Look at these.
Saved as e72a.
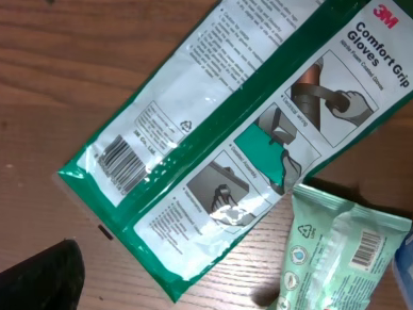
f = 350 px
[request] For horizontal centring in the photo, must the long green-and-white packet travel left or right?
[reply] Left
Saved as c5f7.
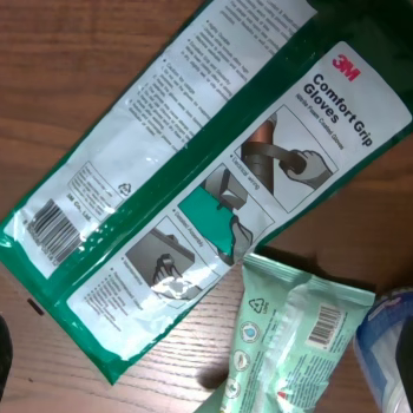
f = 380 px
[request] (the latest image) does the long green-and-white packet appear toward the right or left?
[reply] Right
